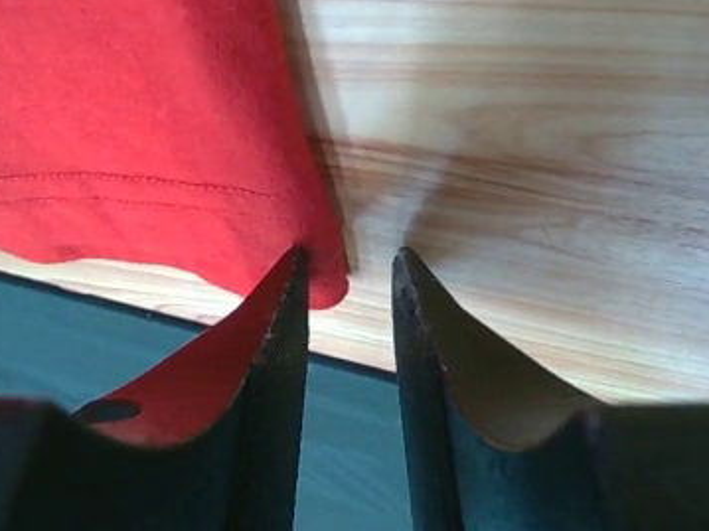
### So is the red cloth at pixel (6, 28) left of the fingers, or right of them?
Left.

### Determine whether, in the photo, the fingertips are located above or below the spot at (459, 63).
Below.

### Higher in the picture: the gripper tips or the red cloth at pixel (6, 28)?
The red cloth at pixel (6, 28).

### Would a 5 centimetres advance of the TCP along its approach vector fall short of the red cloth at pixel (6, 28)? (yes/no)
No.

